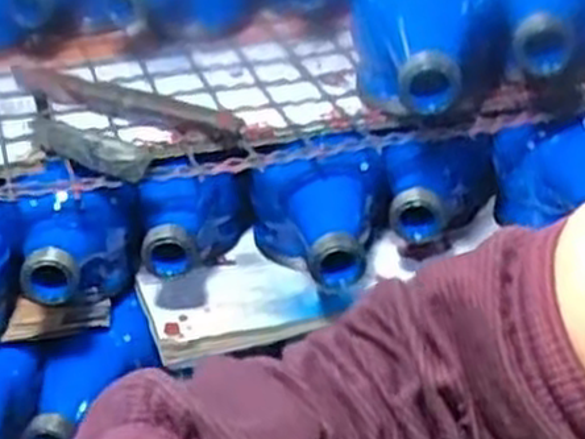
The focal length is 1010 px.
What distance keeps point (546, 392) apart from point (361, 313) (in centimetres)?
6.8

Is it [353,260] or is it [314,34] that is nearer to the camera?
[353,260]

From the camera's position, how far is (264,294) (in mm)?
624

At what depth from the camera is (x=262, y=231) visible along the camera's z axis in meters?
0.67

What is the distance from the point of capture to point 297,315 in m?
0.61

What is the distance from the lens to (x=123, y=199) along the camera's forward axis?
582 mm

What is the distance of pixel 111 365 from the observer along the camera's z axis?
620mm

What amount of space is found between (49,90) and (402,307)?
1.257 feet

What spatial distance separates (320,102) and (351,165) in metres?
0.06

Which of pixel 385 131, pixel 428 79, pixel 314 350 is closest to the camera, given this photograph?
pixel 314 350

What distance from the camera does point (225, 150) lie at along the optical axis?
597mm

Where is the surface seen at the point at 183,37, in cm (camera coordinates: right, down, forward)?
(-7.7, -12.7, 71.0)

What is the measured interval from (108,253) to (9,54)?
0.573ft

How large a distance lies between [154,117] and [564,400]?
0.36 m

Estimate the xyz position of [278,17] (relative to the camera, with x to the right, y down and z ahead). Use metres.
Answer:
(-0.012, -0.145, 0.742)

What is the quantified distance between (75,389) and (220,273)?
0.12 m

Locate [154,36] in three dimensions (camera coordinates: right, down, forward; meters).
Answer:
(-0.097, -0.128, 0.707)

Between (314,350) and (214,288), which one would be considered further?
(214,288)

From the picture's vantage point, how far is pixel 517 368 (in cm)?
30.9

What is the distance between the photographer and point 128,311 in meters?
0.62

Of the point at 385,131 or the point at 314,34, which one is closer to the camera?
the point at 385,131

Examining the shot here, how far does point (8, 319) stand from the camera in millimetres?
583

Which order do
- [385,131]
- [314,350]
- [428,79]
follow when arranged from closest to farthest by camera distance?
[314,350]
[428,79]
[385,131]
